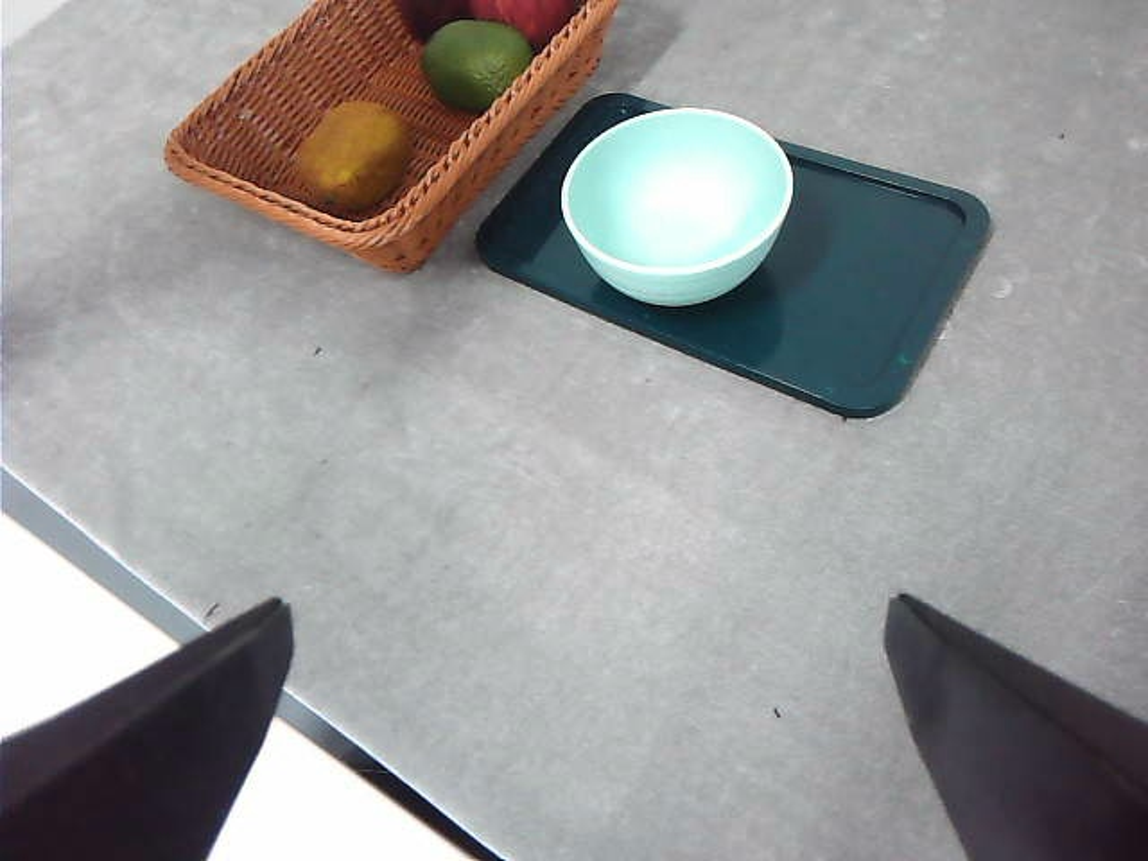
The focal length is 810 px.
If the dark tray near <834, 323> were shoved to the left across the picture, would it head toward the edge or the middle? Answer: The middle.
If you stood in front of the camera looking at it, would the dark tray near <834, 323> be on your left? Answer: Yes.
